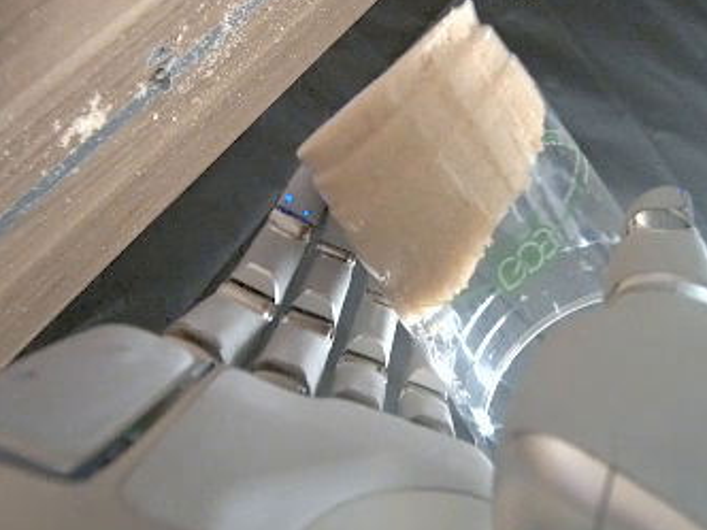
Can you tell how far the spot at pixel (75, 116) is from the camera (millimeters)? 264 millimeters
Range to the spot at pixel (148, 216) (millimeters)? 525 millimeters
The spot at pixel (299, 75) vs the spot at pixel (196, 86): how much deeper into the scene is the first (millimeters)? 251 millimeters
what is distance of the spot at pixel (228, 18) to the camera
I need it in millimeters. 327 millimeters
So how far away from us is the spot at pixel (122, 254) in this picture (millimeters)? 549 millimeters
How far is it from the spot at pixel (148, 216) over to the spot at pixel (228, 18) (millimeters)? 258 millimeters
how far is it the spot at pixel (122, 254) to the spot at pixel (299, 75)
I need it in millimeters. 285 millimeters
